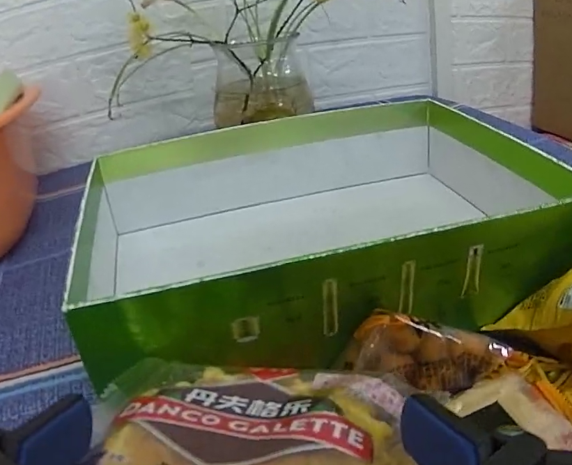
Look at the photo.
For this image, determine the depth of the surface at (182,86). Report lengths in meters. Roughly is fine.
0.61m or so.
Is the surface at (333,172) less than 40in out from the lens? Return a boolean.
True
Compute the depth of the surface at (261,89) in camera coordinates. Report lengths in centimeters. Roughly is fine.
Estimated at 54cm.
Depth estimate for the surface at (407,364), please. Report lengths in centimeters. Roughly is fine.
That's 19cm.
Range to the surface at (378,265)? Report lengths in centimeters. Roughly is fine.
Depth: 22cm.
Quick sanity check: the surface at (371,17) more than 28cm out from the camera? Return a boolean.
True
